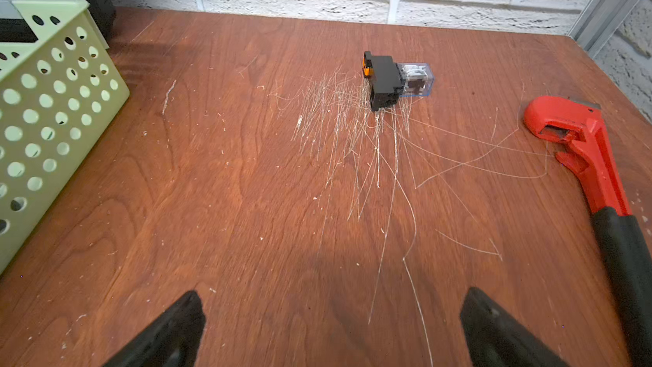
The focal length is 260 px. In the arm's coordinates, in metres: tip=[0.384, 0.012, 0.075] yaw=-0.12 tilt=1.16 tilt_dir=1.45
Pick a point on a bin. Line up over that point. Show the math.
Bin: at (34, 120)
Where the gripper would land: (331, 335)
Error right in the image: about -0.204 m
Error up in the image: about 0.114 m
Image right, in the arm's axes = (cos(yaw), sin(yaw)) = (cos(-0.12), sin(-0.12)) = (0.993, -0.120)
Image up, in the arm's axes = (-sin(yaw), cos(yaw)) = (0.120, 0.993)
Move = error right * image right + error up * image up = -0.204 * (0.993, -0.120) + 0.114 * (0.120, 0.993) = (-0.189, 0.138) m
Target = tip + move = (0.384, 0.012) + (-0.189, 0.138) = (0.195, 0.150) m
Length of the move = sqrt((-0.189)^2 + 0.138^2) = 0.234 m
Lined up to begin with (within 0.02 m)? 0.234 >= 0.02, so no
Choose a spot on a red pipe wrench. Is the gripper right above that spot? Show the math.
Red pipe wrench: at (603, 185)
Where the gripper would land: (331, 335)
Error right in the image: about 0.208 m
Error up in the image: about 0.086 m
Image right, in the arm's axes = (cos(yaw), sin(yaw)) = (cos(-0.12), sin(-0.12)) = (0.993, -0.120)
Image up, in the arm's axes = (-sin(yaw), cos(yaw)) = (0.120, 0.993)
Move = error right * image right + error up * image up = 0.208 * (0.993, -0.120) + 0.086 * (0.120, 0.993) = (0.217, 0.060) m
Target = tip + move = (0.384, 0.012) + (0.217, 0.060) = (0.601, 0.072) m
Length of the move = sqrt(0.217^2 + 0.060^2) = 0.225 m
Lined up (within 0.02 m)? 0.225 >= 0.02, so no
